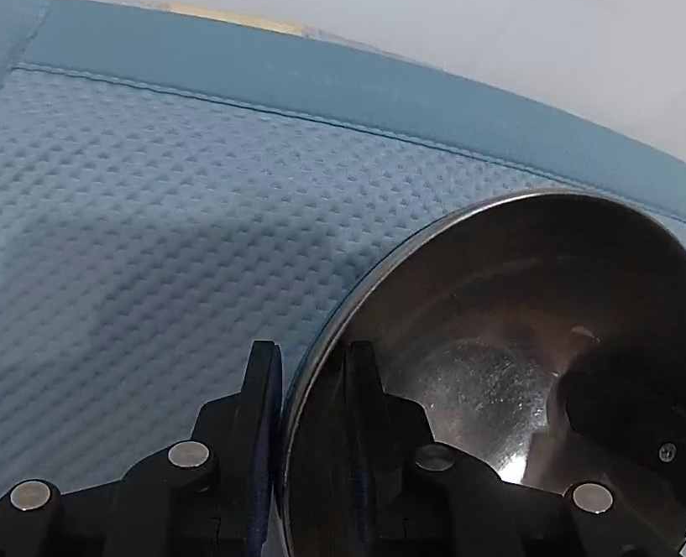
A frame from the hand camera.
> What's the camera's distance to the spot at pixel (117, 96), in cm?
About 14.9 centimetres from the camera.
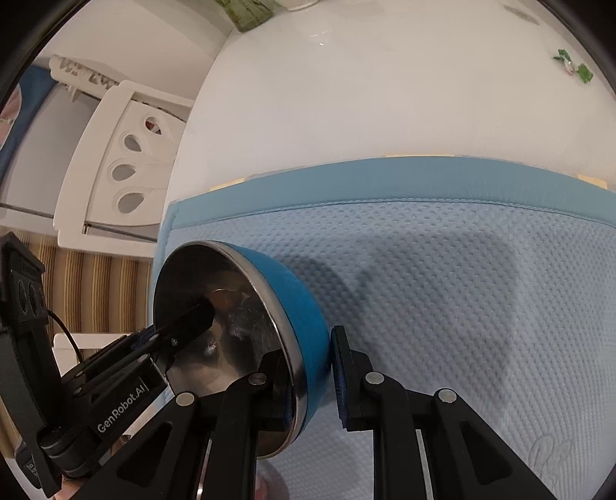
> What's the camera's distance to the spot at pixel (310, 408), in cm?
About 9.6 centimetres from the camera.
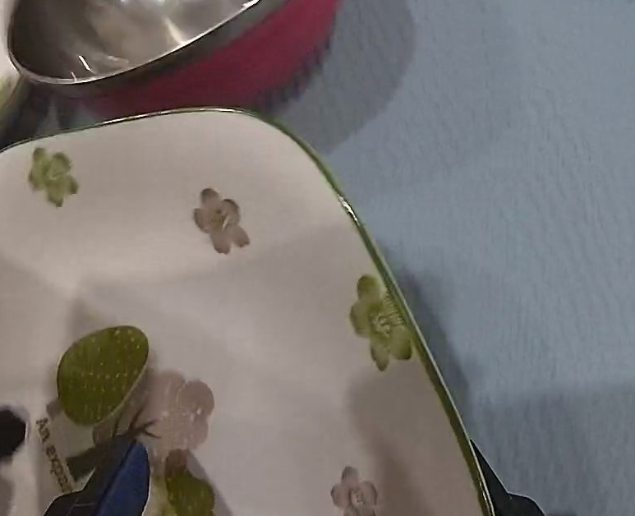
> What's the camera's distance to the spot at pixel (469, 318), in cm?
About 14.0 centimetres from the camera.
